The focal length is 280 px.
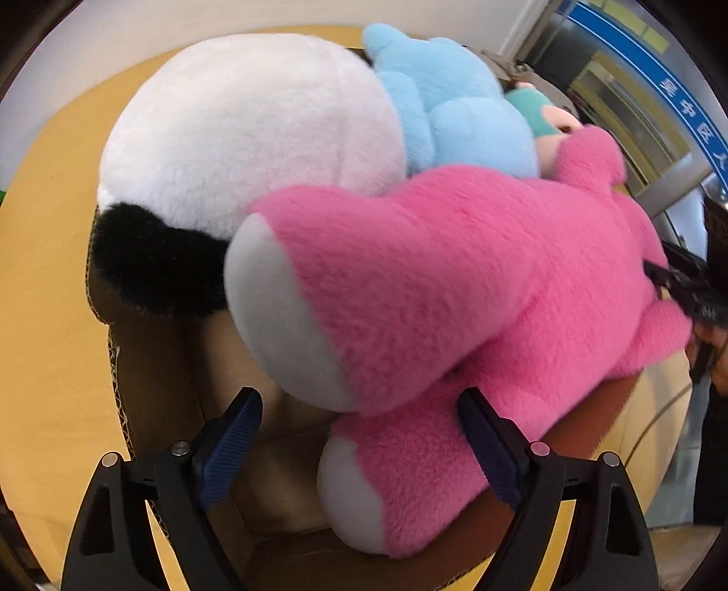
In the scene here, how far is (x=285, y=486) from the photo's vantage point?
0.588 ft

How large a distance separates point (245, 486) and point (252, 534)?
0.157 feet

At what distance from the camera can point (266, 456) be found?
18.3cm

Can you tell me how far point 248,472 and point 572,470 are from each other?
20.5cm

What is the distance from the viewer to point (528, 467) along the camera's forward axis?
0.207 feet

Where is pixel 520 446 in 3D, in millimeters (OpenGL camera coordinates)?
(52, -44, -70)

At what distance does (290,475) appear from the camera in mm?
182

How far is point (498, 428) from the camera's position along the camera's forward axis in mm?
80

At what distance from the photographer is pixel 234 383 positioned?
0.191m

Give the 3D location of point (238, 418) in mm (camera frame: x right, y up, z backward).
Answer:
(-46, -41, -94)

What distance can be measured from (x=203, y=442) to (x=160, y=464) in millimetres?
19

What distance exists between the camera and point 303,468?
0.610 ft

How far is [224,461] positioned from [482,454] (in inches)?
3.60

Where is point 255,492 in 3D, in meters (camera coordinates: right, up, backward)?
(-0.079, -0.142, -0.173)

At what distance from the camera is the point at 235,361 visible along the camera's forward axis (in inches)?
7.74

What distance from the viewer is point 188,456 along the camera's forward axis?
65 mm
